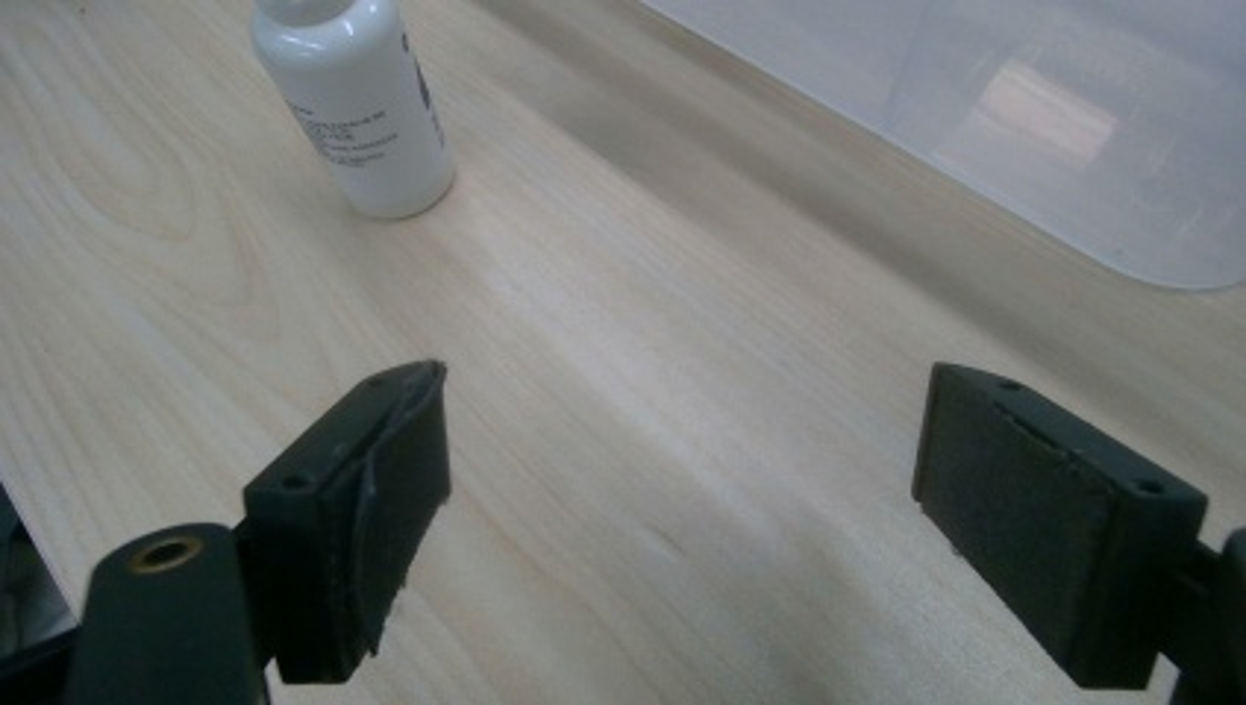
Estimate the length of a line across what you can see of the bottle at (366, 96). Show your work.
Physical span ≈ 2.9 cm
Endpoints: (299, 121), (421, 77)
Span in the image = √((421 - 299)² + (121 - 77)²) = 130 px
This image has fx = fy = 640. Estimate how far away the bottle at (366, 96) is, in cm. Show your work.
Distance = focal length × physical span / span in the image = 640 × 2.9 / 130 = 14.3 cm
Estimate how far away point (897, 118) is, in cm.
17.9
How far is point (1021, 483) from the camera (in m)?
0.07
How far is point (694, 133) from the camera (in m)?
0.18
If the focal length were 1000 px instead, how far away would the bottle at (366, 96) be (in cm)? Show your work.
Distance = focal length × physical span / span in the image = 1000 × 2.9 / 130 = 22.3 cm
